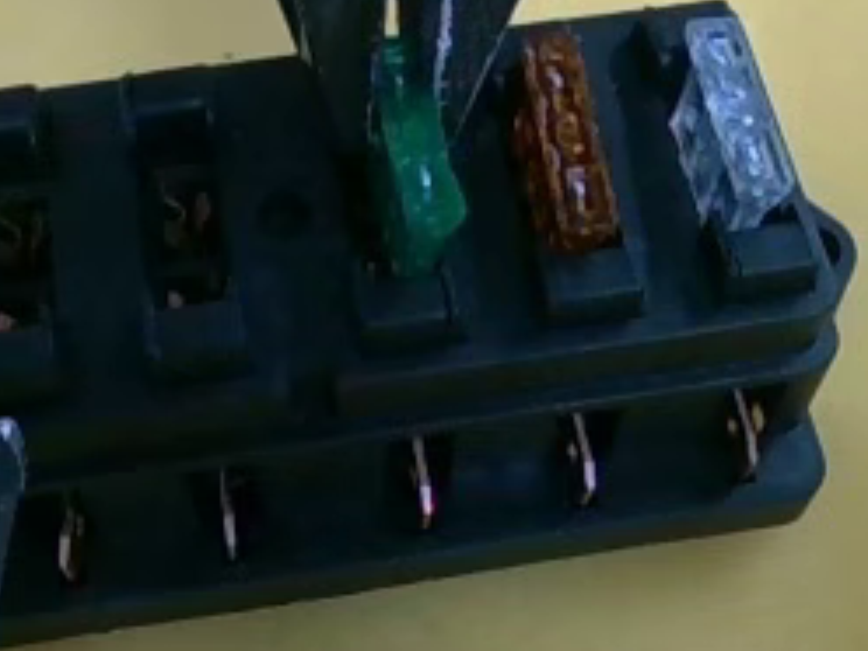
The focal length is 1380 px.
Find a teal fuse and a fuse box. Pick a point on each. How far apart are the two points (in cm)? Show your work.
Teal fuse: at (411, 180), depth ≈ 10.8 cm
Fuse box: at (288, 341), depth ≈ 11.3 cm
Gap across the image ≈ 1.6 cm
Depth gap = 11.3 − 10.8 = 0.5 cm
Straight-line distance = √(gap across the image² + depth gap²) = √(1.6² + 0.5²) = 1.7 cm
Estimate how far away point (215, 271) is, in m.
0.116
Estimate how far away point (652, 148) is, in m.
0.120
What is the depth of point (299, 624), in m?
0.131
